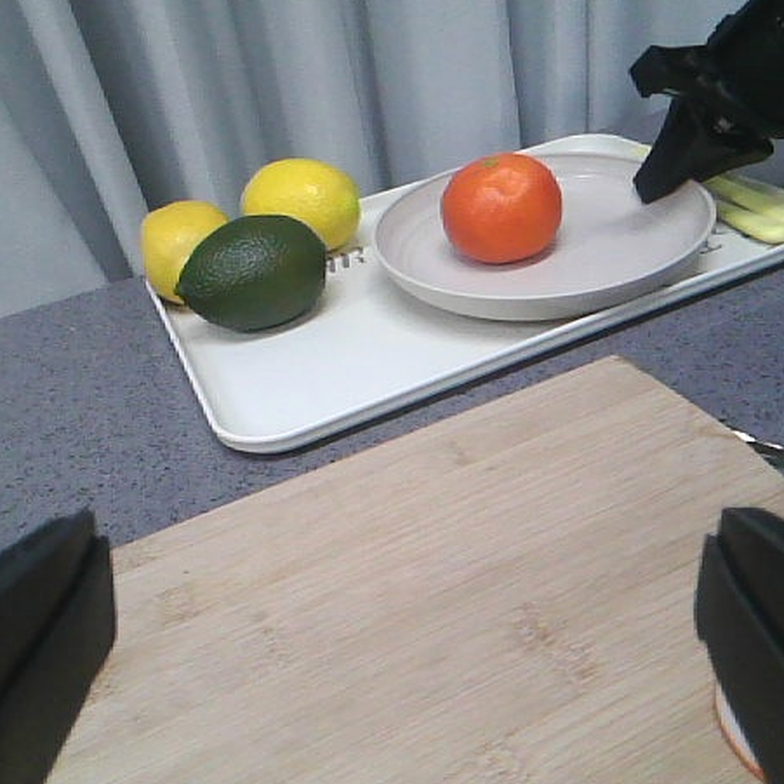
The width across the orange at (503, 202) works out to 7 centimetres.
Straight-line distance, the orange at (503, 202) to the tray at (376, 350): 11 centimetres.
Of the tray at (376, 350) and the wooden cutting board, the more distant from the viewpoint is the tray.
